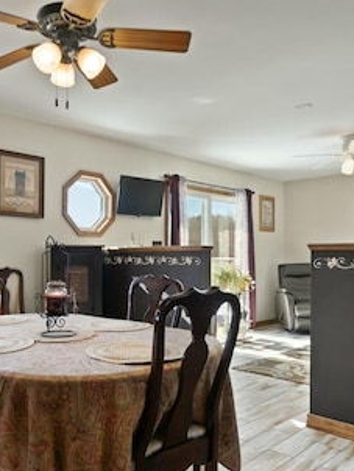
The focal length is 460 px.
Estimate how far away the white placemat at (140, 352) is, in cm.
169.2
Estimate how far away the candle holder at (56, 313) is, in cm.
205.5
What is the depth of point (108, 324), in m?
2.41
